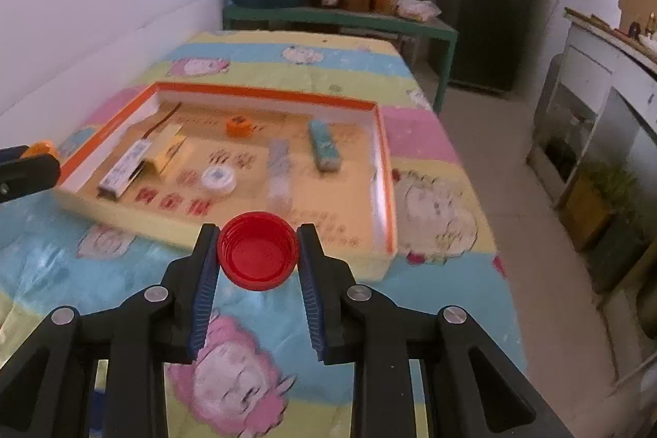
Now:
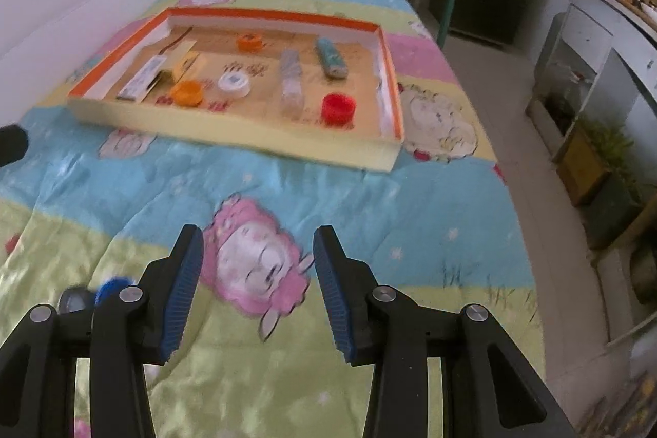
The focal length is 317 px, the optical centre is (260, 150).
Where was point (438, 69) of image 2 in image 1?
[437, 147]
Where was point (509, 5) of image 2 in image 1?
[507, 51]
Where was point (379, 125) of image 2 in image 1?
[371, 227]
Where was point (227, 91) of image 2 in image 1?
[210, 188]
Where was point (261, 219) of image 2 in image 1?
[239, 338]
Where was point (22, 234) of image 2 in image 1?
[3, 324]
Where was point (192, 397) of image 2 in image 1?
out of view
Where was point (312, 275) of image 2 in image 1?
[290, 398]
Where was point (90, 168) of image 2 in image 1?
[68, 267]
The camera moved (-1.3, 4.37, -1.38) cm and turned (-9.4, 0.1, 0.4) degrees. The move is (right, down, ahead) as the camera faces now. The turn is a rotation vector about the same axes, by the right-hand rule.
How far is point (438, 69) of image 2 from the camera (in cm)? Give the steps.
Same point in image 1: (437, 147)
Lens distortion: too large to triangulate
Depth ≈ 35.6 cm
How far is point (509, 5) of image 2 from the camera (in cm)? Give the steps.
Same point in image 1: (507, 51)
Lens distortion: too large to triangulate
Depth ≈ 145.3 cm
